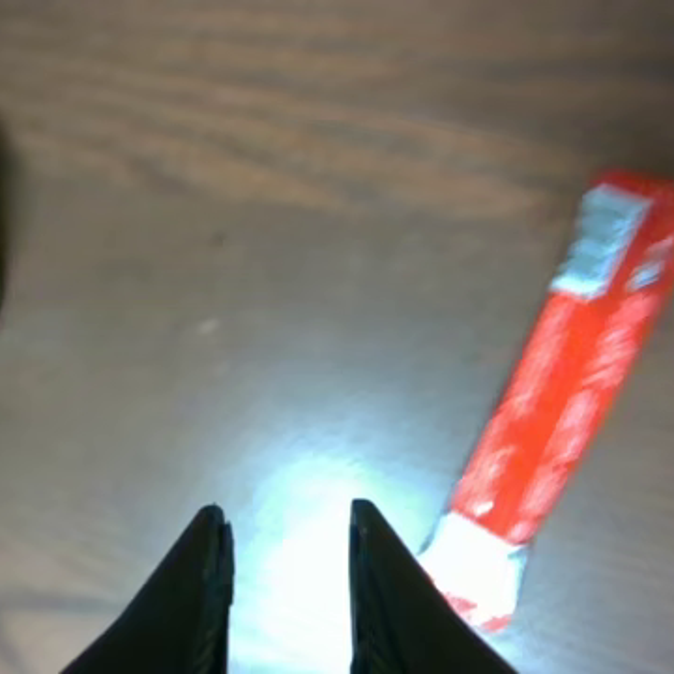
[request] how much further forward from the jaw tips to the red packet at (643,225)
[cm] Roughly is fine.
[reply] 11 centimeters
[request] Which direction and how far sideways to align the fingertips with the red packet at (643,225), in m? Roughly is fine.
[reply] Right: 0.11 meters
